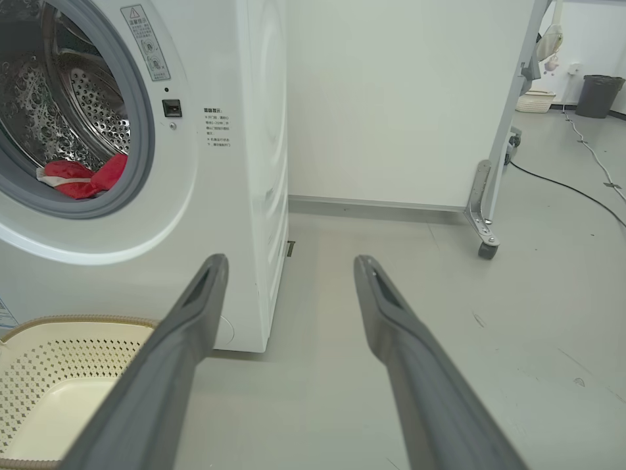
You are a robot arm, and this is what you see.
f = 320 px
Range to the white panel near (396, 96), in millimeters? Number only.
856
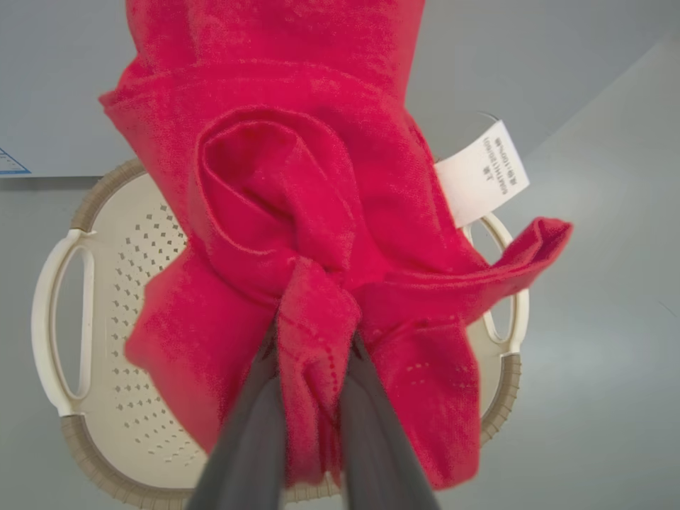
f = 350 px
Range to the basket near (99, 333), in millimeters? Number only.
230
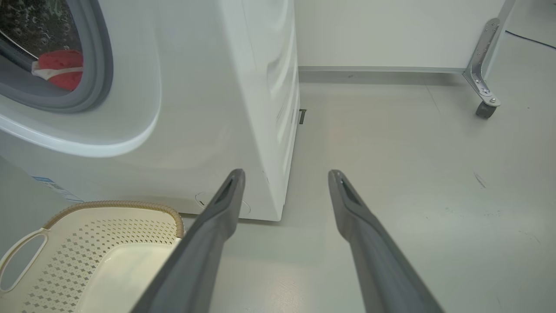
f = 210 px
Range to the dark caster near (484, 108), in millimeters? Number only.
580
